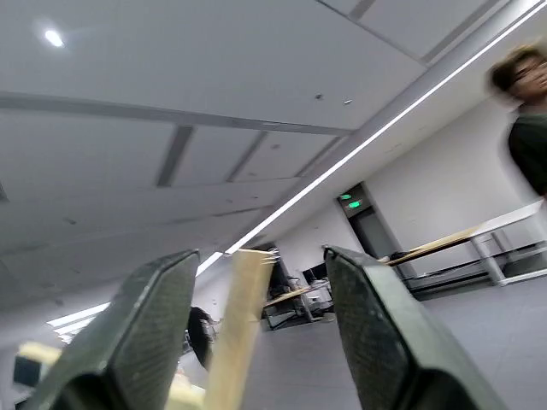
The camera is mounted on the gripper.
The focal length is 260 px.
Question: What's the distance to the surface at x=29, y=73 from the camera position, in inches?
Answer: 47.3

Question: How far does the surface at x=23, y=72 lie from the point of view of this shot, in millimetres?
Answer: 1180

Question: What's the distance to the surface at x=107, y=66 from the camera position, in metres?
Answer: 1.328

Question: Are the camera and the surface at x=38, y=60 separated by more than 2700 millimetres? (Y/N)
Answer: N

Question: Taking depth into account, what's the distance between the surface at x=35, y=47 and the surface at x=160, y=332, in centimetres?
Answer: 167.8

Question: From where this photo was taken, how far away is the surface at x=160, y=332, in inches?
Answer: 2.6

